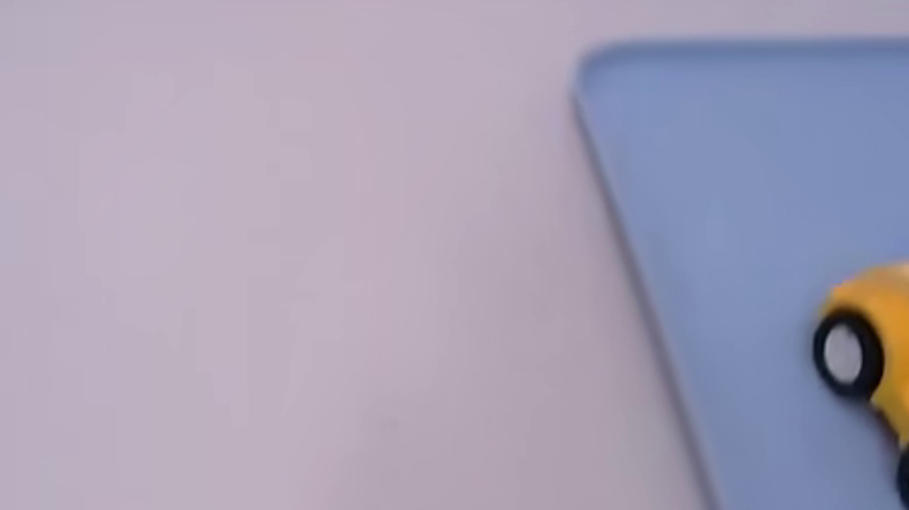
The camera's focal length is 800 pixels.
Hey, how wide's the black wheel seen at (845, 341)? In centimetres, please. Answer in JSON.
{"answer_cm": 2.2}
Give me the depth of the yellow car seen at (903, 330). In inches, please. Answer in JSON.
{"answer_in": 9.1}
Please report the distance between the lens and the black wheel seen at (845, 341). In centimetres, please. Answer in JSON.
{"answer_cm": 25.0}
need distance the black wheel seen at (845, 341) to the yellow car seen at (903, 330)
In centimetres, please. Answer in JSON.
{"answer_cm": 2.0}
